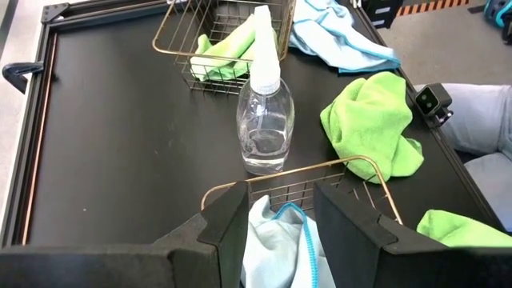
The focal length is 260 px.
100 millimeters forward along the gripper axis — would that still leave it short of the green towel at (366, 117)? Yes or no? yes
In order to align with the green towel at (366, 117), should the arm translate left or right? right
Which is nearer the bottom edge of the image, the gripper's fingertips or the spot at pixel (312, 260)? the spot at pixel (312, 260)
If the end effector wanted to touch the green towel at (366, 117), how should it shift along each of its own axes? right 160 millimeters, then down 40 millimeters, then forward 305 millimeters
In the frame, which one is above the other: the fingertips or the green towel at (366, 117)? the green towel at (366, 117)
